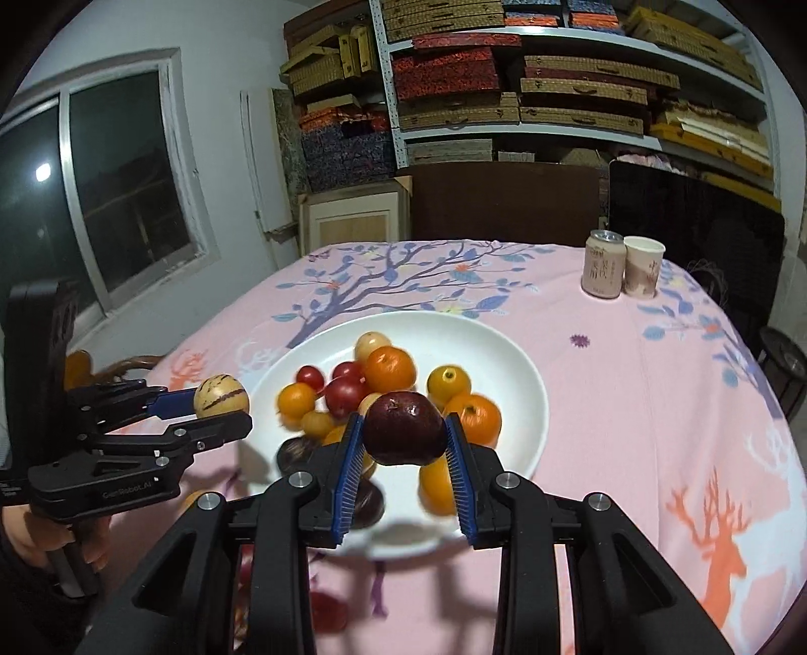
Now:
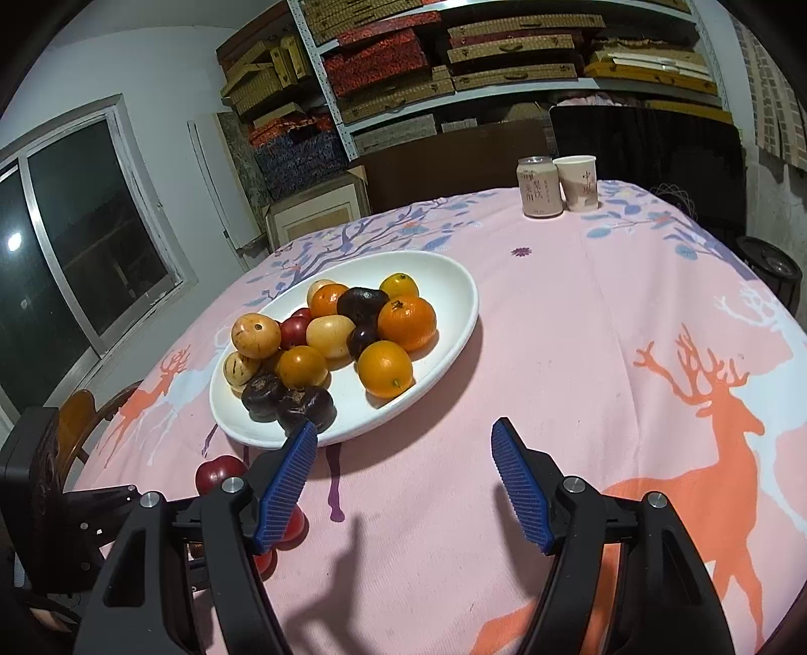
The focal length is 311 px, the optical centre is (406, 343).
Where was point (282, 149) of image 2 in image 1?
[331, 139]
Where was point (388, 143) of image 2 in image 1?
[441, 158]
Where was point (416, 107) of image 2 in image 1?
[477, 129]
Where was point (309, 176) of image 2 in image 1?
[353, 174]
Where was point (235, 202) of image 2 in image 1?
[273, 184]
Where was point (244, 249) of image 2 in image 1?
[272, 233]
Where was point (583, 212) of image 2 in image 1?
[639, 300]
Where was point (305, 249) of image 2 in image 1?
[345, 264]
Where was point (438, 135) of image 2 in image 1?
[493, 162]
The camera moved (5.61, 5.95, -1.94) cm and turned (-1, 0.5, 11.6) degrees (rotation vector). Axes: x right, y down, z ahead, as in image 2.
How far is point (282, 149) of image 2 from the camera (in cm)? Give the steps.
Same point in image 1: (331, 139)
Lens distortion: too large to triangulate
Depth by eye ≈ 137.7 cm
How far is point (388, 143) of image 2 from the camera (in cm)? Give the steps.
Same point in image 1: (441, 158)
Lens distortion: too large to triangulate
Depth by eye ≈ 122.3 cm
